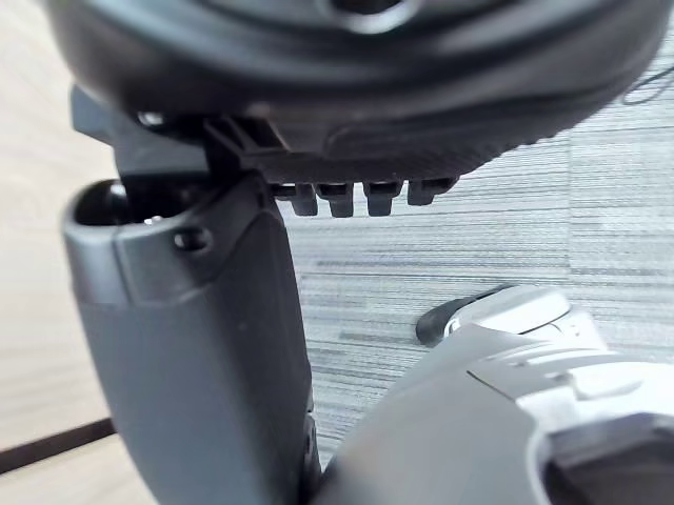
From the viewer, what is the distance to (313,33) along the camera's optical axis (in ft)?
0.13

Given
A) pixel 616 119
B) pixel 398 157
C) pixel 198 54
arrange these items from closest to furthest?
pixel 198 54 < pixel 398 157 < pixel 616 119

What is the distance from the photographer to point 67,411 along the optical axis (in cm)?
34.6

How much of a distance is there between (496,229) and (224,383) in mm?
601

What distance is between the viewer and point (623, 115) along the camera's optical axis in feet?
1.74

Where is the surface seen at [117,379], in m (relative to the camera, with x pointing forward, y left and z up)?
(0.055, 0.039, -0.021)

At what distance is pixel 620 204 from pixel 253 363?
664 mm

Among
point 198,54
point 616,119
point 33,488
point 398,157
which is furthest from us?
point 616,119

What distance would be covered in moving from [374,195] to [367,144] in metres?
0.05

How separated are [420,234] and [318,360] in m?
0.33

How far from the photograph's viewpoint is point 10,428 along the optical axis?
29.5 centimetres

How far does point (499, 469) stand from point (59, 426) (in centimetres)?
46.0

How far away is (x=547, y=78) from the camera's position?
0.05 m

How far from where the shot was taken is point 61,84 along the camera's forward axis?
341 mm

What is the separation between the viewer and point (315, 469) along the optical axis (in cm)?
8.8

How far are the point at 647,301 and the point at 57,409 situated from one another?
80.2cm

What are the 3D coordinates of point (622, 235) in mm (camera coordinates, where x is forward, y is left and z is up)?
(512, -451, 35)

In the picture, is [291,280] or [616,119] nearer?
[291,280]

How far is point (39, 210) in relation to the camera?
32.3 cm

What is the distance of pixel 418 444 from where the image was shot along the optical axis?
8.1 centimetres

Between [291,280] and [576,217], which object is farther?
[576,217]

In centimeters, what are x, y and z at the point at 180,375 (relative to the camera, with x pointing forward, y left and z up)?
(5.5, 2.8, -2.0)

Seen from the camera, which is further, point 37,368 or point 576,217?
point 576,217
